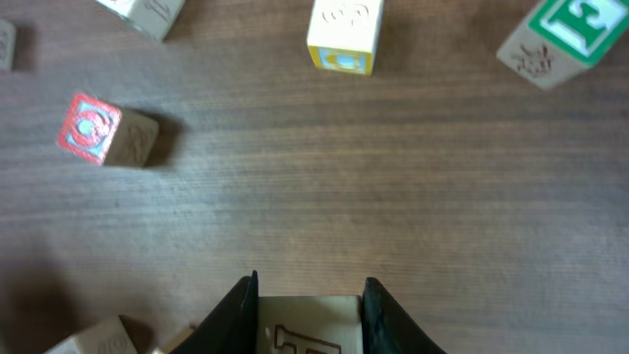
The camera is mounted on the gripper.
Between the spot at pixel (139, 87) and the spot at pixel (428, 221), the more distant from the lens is the spot at pixel (139, 87).
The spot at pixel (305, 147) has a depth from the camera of 17.1cm.
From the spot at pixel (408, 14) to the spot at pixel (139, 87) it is 15.8cm.
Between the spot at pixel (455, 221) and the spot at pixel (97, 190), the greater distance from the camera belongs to the spot at pixel (97, 190).
